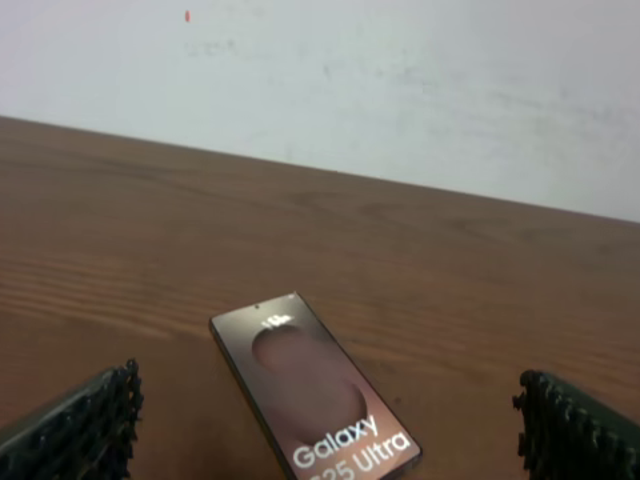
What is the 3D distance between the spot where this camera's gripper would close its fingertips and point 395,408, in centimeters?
21.9

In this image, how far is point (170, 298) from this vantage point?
0.353 m

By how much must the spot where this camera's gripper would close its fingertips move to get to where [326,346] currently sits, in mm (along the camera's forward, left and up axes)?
(223, -1, -44)

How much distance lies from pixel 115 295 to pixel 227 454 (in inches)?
6.50

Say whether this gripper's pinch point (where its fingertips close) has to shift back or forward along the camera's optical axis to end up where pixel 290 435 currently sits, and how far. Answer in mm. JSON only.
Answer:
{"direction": "forward", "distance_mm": 161}

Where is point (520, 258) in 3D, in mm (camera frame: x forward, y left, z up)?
(488, -232, -21)

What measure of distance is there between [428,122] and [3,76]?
0.559 m

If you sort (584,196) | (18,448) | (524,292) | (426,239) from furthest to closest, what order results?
(584,196) > (426,239) > (524,292) > (18,448)

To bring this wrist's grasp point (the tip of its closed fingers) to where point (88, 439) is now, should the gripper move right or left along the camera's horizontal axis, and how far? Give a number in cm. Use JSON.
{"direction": "left", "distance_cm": 4.4}

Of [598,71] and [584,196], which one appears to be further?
[584,196]

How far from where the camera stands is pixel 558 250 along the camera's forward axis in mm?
517

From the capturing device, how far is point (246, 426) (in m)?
0.268

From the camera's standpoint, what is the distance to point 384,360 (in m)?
0.328

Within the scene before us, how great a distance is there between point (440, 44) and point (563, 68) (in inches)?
6.32

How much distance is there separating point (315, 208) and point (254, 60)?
206 mm

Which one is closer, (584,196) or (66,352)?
(66,352)

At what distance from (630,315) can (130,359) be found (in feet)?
1.518

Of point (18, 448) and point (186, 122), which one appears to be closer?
point (18, 448)

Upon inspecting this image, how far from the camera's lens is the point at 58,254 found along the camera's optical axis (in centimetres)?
38.1

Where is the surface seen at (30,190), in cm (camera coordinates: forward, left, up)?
(46.1, 30.0, 5.2)

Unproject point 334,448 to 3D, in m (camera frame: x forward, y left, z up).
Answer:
(0.252, -0.008, -0.122)

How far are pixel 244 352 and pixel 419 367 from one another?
0.132 metres

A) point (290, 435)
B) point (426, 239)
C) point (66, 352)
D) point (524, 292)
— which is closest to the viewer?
point (290, 435)

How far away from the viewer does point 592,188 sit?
0.610 m

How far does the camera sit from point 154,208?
464 mm

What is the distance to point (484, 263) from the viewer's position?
46.8cm

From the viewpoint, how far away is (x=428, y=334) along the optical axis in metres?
0.360
